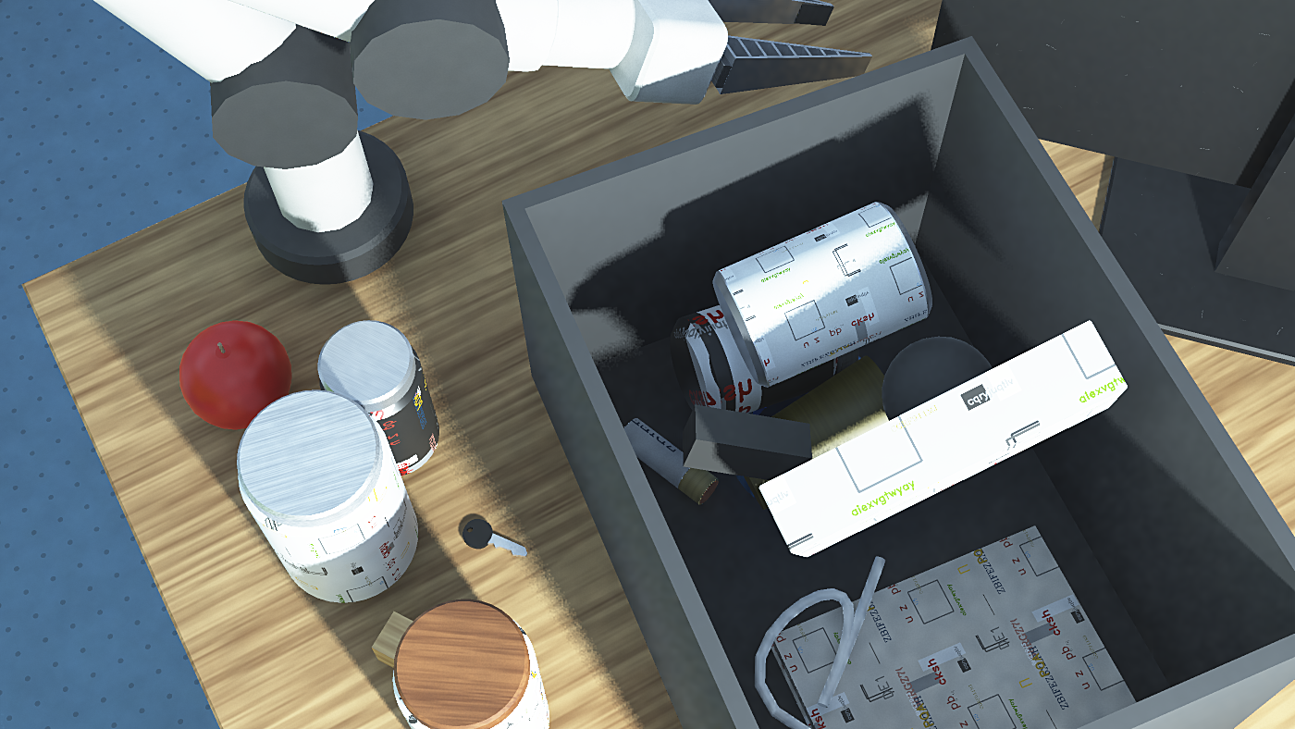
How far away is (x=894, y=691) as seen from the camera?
3.179 ft

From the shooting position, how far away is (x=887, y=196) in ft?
3.48

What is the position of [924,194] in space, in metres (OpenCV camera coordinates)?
(0.188, -0.115, 1.079)

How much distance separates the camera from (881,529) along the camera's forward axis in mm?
1040

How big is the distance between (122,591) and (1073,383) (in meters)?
1.31

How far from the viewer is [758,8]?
3.479 ft

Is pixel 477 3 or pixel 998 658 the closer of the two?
pixel 477 3

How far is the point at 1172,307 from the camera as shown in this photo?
1.10m

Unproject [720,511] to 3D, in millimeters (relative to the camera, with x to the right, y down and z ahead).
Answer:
(48, 97, 1047)

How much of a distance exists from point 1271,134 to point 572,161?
483 mm

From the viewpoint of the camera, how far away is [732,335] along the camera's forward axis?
96.1cm

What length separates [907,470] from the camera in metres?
0.81

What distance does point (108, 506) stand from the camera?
6.077ft

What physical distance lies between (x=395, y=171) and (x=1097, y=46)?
0.49 m

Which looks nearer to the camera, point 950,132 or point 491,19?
point 491,19

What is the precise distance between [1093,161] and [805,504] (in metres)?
0.49
